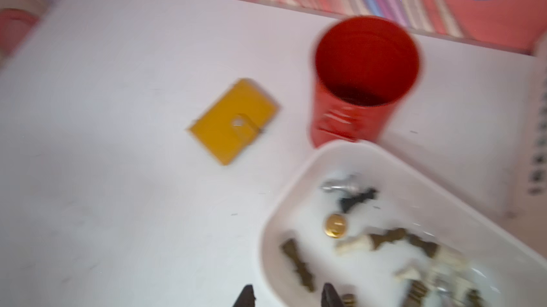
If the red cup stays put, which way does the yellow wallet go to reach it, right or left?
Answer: right
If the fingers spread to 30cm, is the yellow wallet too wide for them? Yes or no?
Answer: no
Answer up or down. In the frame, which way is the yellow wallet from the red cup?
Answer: down
